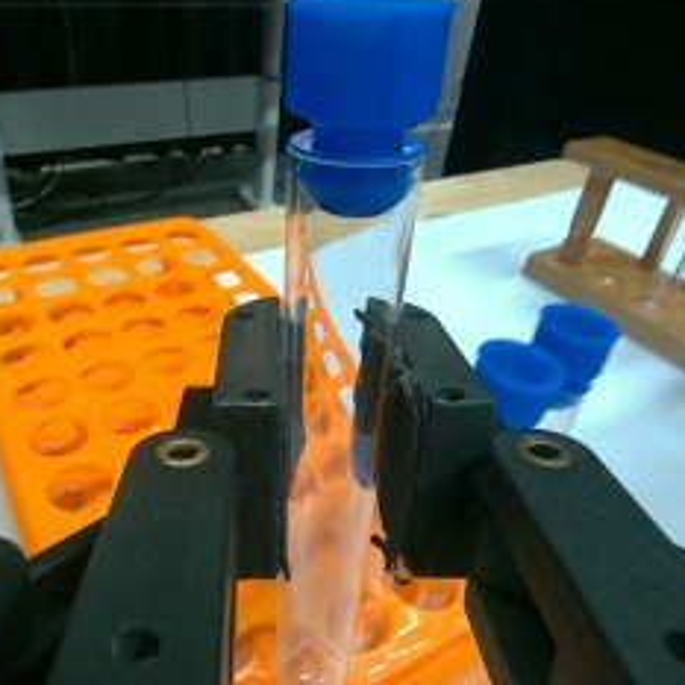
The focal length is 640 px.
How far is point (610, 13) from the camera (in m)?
1.16
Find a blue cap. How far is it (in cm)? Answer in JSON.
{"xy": [518, 368], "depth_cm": 12.2}
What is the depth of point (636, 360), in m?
0.33
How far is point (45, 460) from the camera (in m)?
0.19
